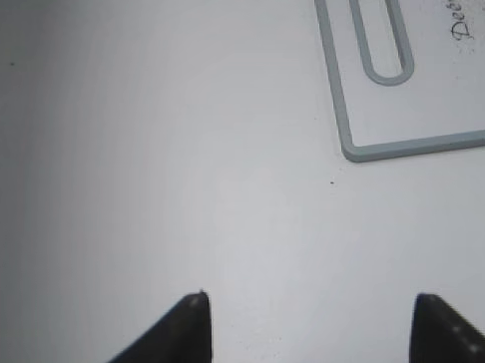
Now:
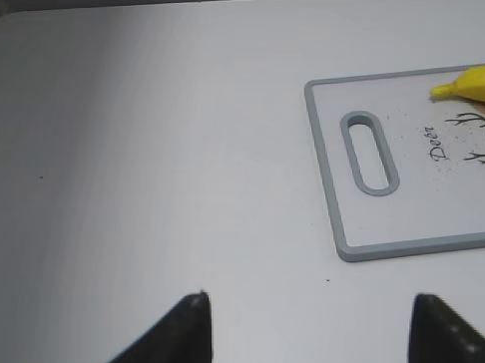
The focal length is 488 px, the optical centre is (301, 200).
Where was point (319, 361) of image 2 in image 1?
[322, 269]
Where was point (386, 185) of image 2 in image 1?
[399, 72]
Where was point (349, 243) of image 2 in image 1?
[355, 143]
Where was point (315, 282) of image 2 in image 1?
[318, 185]
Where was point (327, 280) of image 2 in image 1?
[331, 183]
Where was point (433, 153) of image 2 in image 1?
[455, 29]
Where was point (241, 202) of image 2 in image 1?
[234, 93]
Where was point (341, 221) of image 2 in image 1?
[347, 116]
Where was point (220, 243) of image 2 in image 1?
[214, 142]
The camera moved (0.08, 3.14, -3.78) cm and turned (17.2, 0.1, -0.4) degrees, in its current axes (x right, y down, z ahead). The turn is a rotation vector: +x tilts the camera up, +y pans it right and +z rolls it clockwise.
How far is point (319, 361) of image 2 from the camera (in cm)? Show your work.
Same point in image 1: (322, 269)
Lens distortion: small
Without the rotation = (322, 269) rotated by (-17.2, -0.1, 0.4) degrees = (322, 430)
Parallax in y = 430 − 361 = 69 px
Pixels from centre = 430 − 200 = 230 px
Depth = (focal length × move down − pixels from centre × move ahead) / parallax = (488 × 3.14 − 230 × (-3.78)) / 69 = (1532.32 − (-869.4)) / 69 = 2401.72 / 69 = 34.8 cm
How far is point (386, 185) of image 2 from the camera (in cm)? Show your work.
Same point in image 1: (399, 72)
Lens distortion: small
Without the rotation = (399, 72) rotated by (-17.2, -0.1, 0.4) degrees = (395, 222)
Parallax in y = 222 − 185 = 37 px
Pixels from centre = 222 − 200 = 22 px
Depth = (focal length × move down − pixels from centre × move ahead) / parallax = (488 × 3.14 − 22 × (-3.78)) / 37 = (1532.32 − (-83.16)) / 37 = 1615.48 / 37 = 43.7 cm
